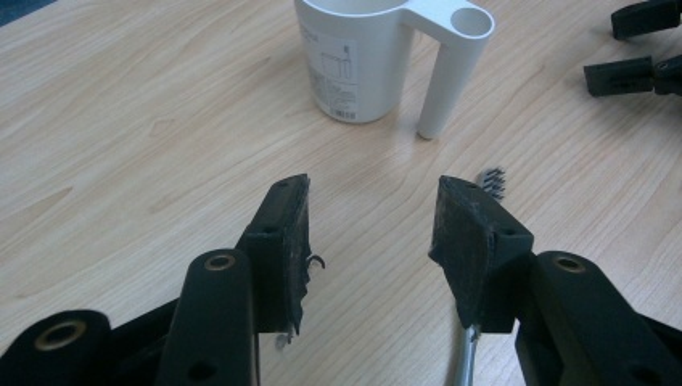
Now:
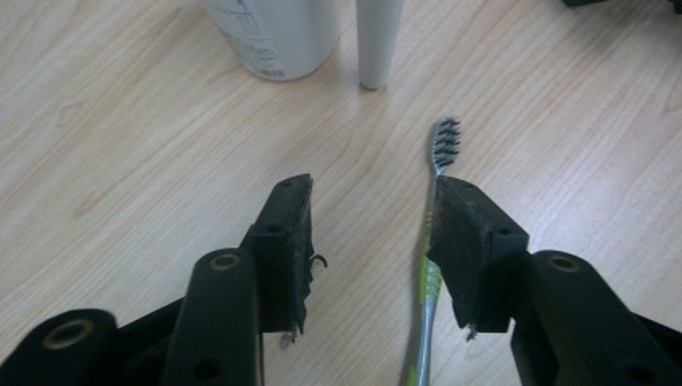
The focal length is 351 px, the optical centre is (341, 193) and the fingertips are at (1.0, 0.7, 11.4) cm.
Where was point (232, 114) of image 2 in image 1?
[303, 145]
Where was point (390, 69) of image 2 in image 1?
[442, 125]
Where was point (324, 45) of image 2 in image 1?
[391, 99]
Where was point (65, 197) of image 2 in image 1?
[144, 194]
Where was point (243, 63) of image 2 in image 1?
[320, 104]
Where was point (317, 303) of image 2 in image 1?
[363, 319]
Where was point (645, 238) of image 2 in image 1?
[673, 297]
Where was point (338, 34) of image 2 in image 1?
[401, 92]
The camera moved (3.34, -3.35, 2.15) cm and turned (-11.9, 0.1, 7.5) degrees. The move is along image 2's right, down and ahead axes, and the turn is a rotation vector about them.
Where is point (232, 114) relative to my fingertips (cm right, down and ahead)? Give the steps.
Same point in image 1: (303, 145)
Lens distortion: small
Without the rotation = (303, 145) rotated by (11.9, -0.1, -7.5) degrees = (289, 73)
Disparity in x = 289 - 232 = 57 px
Pixels from centre = 289 - 341 = -52 px
Depth = (focal length * move right - pixels from centre * move ahead) / disparity = (351 * 3.34 - (-52) * 2.15) / 57 = (1172.34 - (-111.8)) / 57 = 1284.14 / 57 = 22.5 cm
Right of the camera = (x - centre x) * depth / focal length = (232 - 341) * 22.5 / 351 = -7.0 cm
Down from the camera = (y - centre y) * depth / focal length = (114 - 193) * 22.5 / 351 = -5.1 cm
Offset = (right, down, depth) - fingertips = (-7.0, -5.1, 22.5) - (1.0, 0.7, 11.4) = (-8.0, -5.8, 11.1) cm
Between the fingers? no
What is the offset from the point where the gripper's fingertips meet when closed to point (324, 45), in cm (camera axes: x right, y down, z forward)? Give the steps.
Same point in image 1: (391, 99)
Lens distortion: small
Without the rotation = (391, 99) rotated by (11.9, -0.1, -7.5) degrees = (376, 9)
Disparity in x = 376 - 324 = 52 px
Pixels from centre = 376 - 341 = 35 px
Depth = (focal length * move right - pixels from centre * move ahead) / disparity = (351 * 3.34 - 35 * 2.15) / 52 = (1172.34 - 75.25) / 52 = 1097.09 / 52 = 21.1 cm
Right of the camera = (x - centre x) * depth / focal length = (324 - 341) * 21.1 / 351 = -1.0 cm
Down from the camera = (y - centre y) * depth / focal length = (45 - 193) * 21.1 / 351 = -8.9 cm
Offset = (right, down, depth) - fingertips = (-1.0, -8.9, 21.1) - (1.0, 0.7, 11.4) = (-2.0, -9.6, 9.7) cm
Between the fingers? no
